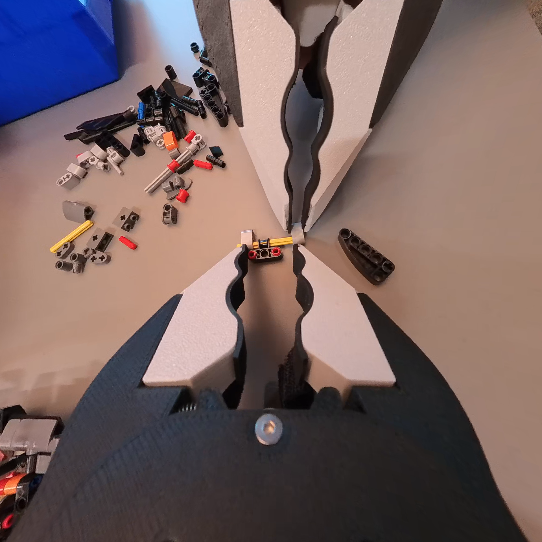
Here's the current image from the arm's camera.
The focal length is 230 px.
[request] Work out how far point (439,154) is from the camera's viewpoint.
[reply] 15.3 centimeters
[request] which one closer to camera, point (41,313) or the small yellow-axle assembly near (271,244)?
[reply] The small yellow-axle assembly near (271,244)
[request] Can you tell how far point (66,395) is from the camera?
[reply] 15.7 centimeters
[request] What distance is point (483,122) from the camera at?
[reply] 15.3 centimeters
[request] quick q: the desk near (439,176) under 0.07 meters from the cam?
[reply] No
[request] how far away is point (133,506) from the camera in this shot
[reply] 3.9 centimeters
